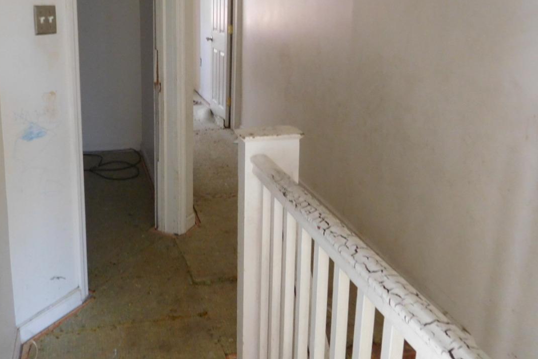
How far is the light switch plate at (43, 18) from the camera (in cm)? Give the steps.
Endpoints: (44, 4), (44, 35)
Actual span ≈ 12.4 cm
Span in the image = 35 - 4 = 31 px
Focal length ≈ 520 px
Depth = focal length · actual span / span in the image = 520 · 12.4 / 31 = 208.0 cm
